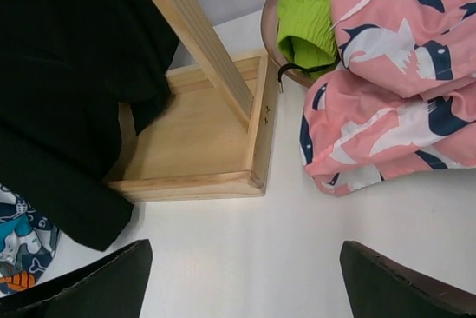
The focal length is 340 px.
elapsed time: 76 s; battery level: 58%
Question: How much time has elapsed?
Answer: 76 s

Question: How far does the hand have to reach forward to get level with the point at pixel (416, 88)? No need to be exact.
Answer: 18cm

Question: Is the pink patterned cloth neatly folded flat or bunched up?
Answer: The pink patterned cloth is bunched up.

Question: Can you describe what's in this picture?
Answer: A light wooden tray-like box with black fabric draped over its left side sits on a white surface, with a pink patterned cloth and something bright green in a round brownish container at the upper right, and another patterned cloth at the left edge.

